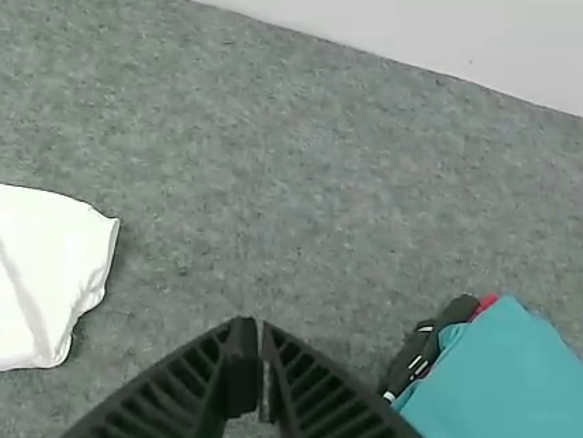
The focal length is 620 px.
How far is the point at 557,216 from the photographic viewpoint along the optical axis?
56.6 centimetres

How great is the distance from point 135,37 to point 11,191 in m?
0.169

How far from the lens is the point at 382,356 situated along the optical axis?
42.4 centimetres

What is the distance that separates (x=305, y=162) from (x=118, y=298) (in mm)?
186

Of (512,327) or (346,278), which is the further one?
(346,278)

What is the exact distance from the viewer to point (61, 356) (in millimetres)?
349

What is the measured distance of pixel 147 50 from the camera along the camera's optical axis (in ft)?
1.607

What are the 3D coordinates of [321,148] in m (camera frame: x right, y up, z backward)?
(0.025, 0.057, -0.504)

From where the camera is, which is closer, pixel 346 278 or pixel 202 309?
pixel 202 309

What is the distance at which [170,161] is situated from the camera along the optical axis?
443 mm

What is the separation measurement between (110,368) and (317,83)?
304mm

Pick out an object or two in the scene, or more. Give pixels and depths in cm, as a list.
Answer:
- folded teal shirt [538,419]: 35.4 cm

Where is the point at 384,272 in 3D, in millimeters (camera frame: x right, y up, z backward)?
(70, -40, -463)

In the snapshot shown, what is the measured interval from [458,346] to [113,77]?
1.017 feet

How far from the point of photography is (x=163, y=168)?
1.439 feet

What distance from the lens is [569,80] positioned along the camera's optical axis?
61.5 centimetres

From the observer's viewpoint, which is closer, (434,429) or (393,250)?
(434,429)

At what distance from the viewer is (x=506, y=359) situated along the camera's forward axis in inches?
14.69
